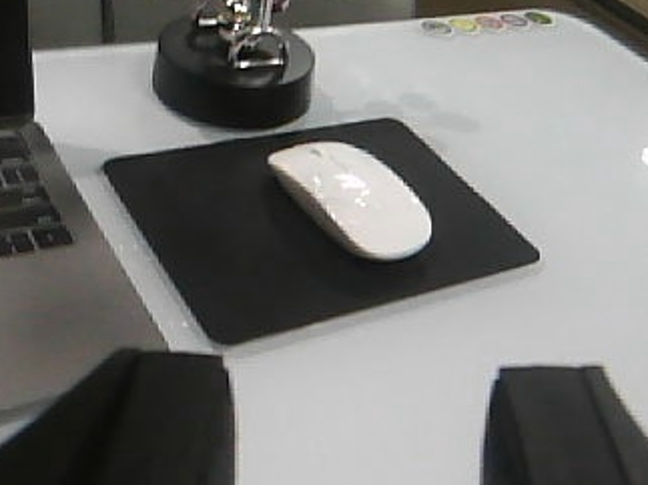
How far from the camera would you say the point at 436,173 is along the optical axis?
62.0 centimetres

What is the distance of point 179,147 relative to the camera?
602 millimetres

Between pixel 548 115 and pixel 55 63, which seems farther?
pixel 548 115

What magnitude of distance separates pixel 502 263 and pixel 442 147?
0.125 meters

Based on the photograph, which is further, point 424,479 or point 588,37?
point 588,37

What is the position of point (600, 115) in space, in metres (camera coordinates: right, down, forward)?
(0.208, -0.096, 0.727)

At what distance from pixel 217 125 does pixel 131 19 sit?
11.14 inches

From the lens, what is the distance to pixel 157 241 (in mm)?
522

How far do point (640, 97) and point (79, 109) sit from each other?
0.429 meters

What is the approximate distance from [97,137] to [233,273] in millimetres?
146

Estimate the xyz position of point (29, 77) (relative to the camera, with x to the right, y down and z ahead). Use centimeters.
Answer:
(-16.7, -9.4, 56.5)

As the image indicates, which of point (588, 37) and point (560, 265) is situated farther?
point (588, 37)

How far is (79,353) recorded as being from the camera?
1.439 ft

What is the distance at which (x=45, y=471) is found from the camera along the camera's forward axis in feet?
0.288

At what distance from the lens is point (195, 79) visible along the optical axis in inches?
24.15

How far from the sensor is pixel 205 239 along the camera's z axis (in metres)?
0.530

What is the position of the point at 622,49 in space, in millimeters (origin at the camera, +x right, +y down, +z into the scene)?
(258, -167, 833)

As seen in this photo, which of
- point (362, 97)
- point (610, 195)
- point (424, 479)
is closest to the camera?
point (424, 479)

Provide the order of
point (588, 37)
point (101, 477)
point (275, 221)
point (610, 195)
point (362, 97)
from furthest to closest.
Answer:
point (588, 37) → point (362, 97) → point (610, 195) → point (275, 221) → point (101, 477)

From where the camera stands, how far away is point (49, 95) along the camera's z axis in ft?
2.040

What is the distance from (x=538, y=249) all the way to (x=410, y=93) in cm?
18.6

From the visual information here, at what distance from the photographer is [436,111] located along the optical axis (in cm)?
69.2

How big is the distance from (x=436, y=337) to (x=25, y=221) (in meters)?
0.215
